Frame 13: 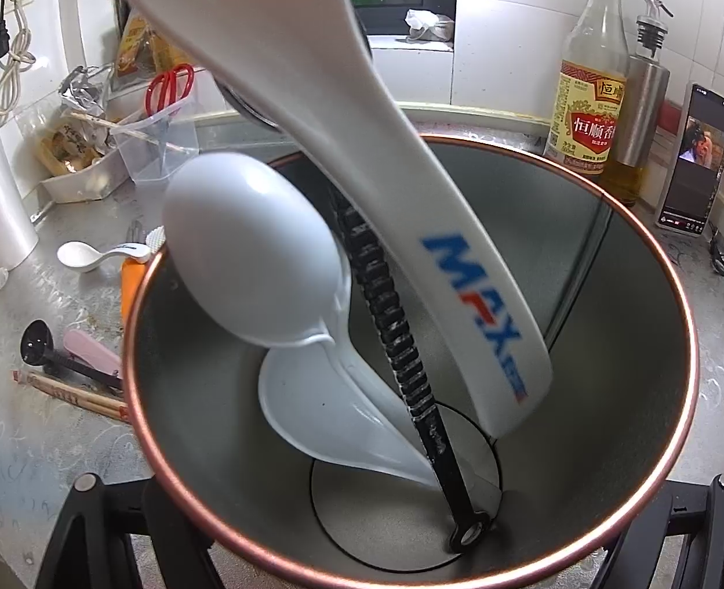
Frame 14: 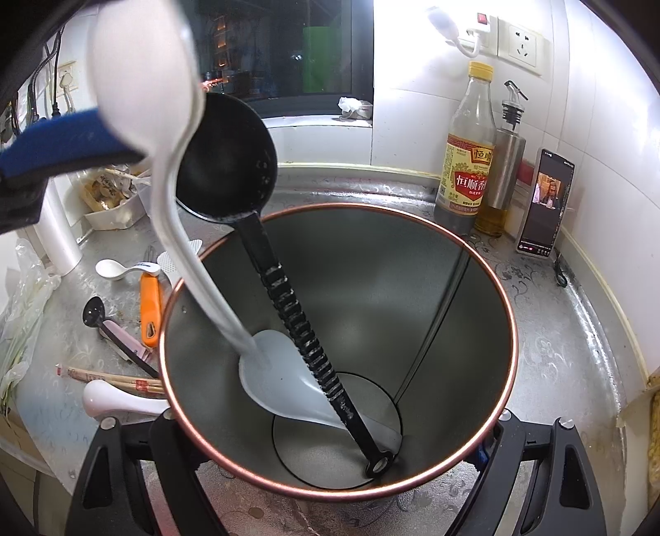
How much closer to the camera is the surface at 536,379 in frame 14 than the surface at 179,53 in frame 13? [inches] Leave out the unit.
8.1
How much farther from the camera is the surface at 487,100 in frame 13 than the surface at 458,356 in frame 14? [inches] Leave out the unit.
9.5
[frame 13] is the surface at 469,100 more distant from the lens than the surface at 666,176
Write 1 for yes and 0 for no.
1
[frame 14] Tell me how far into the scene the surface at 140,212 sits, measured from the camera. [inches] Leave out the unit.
15.6
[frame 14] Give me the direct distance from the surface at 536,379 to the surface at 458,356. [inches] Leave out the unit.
6.3
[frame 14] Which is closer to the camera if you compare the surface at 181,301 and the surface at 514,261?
surface at 181,301
